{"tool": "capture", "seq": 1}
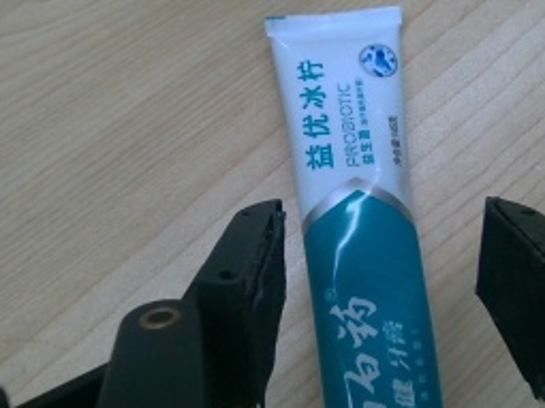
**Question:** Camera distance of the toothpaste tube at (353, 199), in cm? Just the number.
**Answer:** 13.2

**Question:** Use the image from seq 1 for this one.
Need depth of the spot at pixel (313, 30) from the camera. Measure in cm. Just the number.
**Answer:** 15.3

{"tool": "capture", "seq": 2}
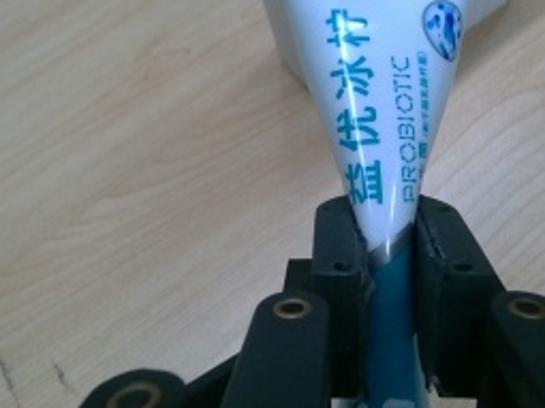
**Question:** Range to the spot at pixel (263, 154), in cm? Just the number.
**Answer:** 24.8

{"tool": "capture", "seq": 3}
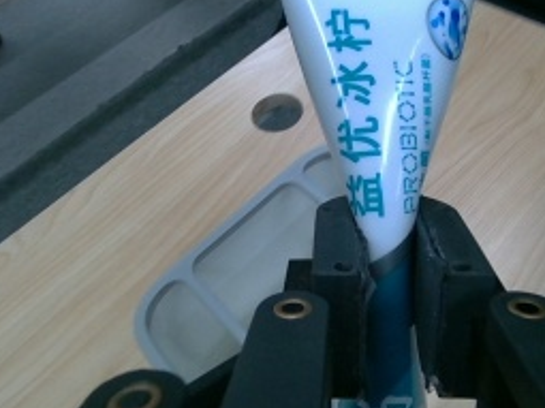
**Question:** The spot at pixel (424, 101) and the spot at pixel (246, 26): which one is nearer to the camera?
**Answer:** spot at pixel (424, 101)

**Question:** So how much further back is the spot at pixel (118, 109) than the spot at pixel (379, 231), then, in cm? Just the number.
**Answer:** 133.9

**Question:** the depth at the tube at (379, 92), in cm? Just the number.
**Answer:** 8.1

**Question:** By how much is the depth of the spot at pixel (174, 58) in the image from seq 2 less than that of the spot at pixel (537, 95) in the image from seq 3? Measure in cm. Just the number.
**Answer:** 10.9

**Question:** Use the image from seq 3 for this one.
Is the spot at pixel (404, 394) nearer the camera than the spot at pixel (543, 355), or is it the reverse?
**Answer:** spot at pixel (543, 355)

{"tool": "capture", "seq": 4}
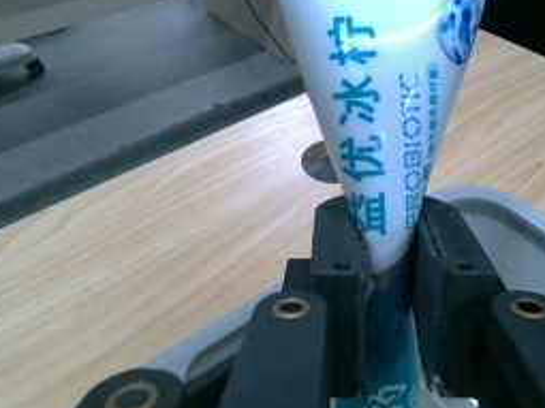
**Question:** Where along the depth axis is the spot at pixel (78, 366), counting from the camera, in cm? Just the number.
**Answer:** 24.0

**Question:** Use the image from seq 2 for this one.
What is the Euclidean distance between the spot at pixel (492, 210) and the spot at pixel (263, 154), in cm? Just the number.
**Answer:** 12.0

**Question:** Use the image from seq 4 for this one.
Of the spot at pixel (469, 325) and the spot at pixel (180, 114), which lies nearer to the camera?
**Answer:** spot at pixel (469, 325)

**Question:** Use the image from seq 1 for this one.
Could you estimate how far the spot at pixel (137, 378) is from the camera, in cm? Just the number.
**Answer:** 5.9

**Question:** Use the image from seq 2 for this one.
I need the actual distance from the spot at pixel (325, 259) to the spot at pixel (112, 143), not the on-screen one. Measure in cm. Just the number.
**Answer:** 21.4

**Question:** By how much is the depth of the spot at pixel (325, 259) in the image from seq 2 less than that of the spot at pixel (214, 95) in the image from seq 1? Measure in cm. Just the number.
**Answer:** 8.5

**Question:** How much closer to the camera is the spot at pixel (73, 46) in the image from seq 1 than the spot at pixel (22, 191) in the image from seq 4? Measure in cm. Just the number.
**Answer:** 108.9

